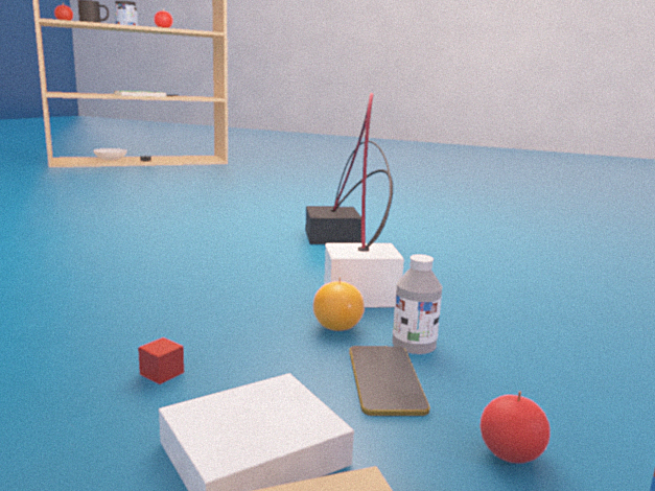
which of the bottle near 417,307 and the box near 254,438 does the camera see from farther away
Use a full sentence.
Of the bottle near 417,307 and the box near 254,438, the one with the larger depth is the bottle.

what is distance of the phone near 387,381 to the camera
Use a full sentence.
The phone near 387,381 appears at a camera distance of 685 mm.

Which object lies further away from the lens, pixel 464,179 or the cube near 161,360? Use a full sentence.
Comparing the cube near 161,360 and pixel 464,179, the more distant object is pixel 464,179.

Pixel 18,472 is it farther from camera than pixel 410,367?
No.

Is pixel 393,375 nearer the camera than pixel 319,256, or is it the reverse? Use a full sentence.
Between pixel 393,375 and pixel 319,256, the one that comes first in depth is pixel 393,375.

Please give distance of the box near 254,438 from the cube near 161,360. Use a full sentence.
Measured point to point, the box near 254,438 and the cube near 161,360 are 202 mm apart.

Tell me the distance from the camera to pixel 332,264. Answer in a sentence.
The distance between the camera and pixel 332,264 comes out to 903 mm.

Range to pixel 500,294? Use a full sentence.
From the viewpoint of this photo, pixel 500,294 is 1020 mm away.

